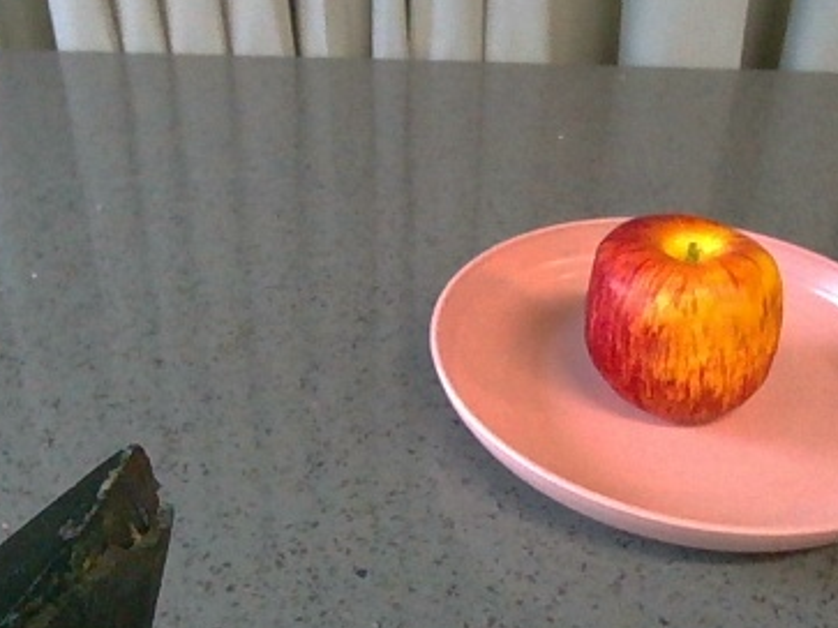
how much left or right till im lined up with the apple
(in inches)
right: 2.8 inches
Work out how far the shallow pink plate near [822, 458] is from the camera's viewpoint. (in inches)
12.8 inches
in gripper frame, up/down to the shallow pink plate? (in inches)
down: 6.0 inches
